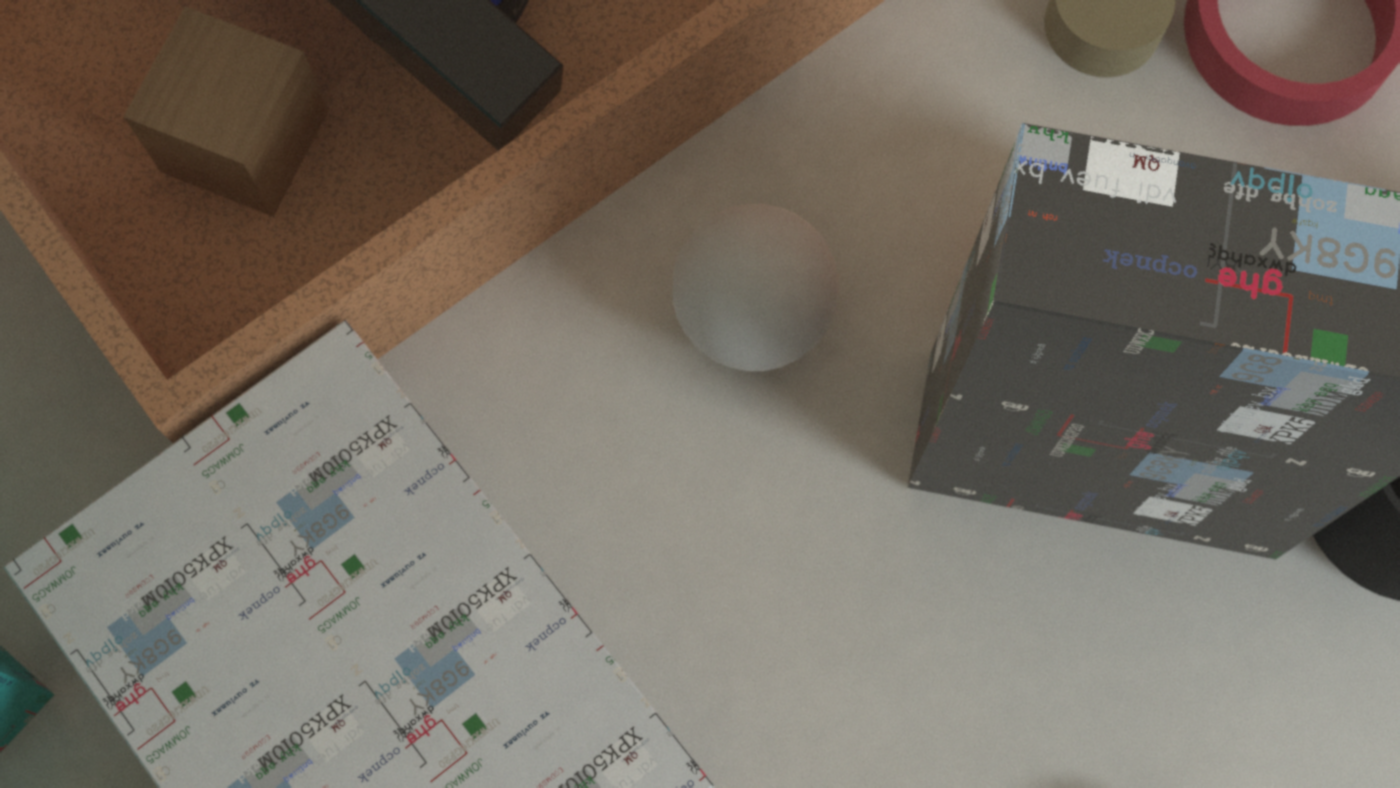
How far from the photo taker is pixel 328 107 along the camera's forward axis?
0.78 m

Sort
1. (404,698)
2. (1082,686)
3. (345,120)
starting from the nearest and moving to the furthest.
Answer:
(404,698) → (1082,686) → (345,120)

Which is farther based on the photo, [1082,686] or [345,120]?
[345,120]

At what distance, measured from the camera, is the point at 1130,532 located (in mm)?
730

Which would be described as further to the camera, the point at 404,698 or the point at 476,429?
the point at 476,429

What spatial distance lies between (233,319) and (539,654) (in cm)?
21.2

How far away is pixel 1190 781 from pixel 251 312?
1.382 feet

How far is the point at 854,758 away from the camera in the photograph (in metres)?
0.70

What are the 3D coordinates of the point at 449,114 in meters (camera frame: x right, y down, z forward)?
(-0.108, -0.120, 0.780)

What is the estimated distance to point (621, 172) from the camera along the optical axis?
760 millimetres

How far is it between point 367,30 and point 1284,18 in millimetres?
398

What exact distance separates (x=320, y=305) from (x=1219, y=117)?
15.43 inches

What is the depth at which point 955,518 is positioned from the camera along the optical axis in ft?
2.40

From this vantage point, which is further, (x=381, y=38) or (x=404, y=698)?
(x=381, y=38)

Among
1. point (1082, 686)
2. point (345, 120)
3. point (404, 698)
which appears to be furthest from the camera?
point (345, 120)

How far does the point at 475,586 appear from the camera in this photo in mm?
654

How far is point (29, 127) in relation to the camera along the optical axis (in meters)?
0.78

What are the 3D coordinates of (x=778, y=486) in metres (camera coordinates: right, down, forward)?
(0.032, 0.037, 0.735)

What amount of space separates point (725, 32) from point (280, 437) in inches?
9.16

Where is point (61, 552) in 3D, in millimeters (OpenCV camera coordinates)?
(-231, 57, 657)

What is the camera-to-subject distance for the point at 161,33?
79.1cm

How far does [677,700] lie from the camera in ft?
2.33

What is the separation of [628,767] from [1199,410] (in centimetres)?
23.0
